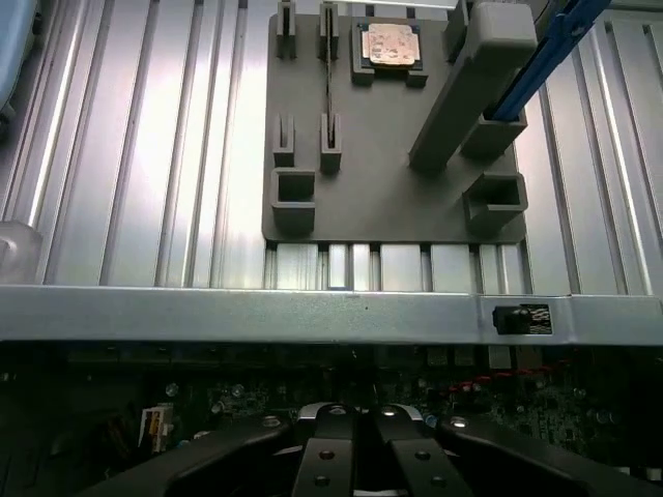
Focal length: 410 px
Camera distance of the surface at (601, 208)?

34.1 cm

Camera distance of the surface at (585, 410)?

27.3 cm

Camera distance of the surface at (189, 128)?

34.3 cm

